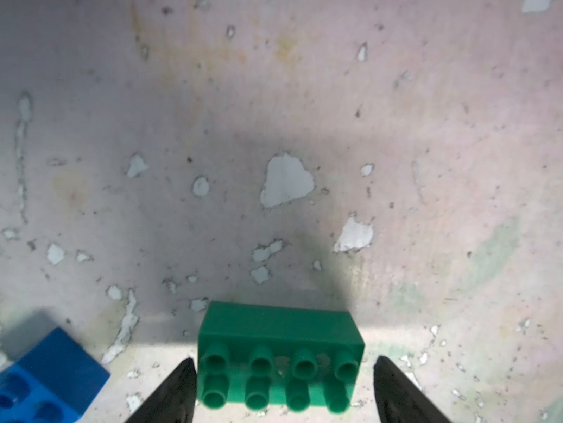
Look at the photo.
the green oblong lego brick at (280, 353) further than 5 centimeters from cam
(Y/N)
Y
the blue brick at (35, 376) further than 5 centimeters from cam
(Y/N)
Y
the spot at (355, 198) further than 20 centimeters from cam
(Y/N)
N
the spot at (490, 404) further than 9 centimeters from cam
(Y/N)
Y
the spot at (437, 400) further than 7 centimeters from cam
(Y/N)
Y
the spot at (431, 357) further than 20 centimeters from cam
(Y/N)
N
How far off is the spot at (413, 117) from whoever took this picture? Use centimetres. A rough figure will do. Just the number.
8
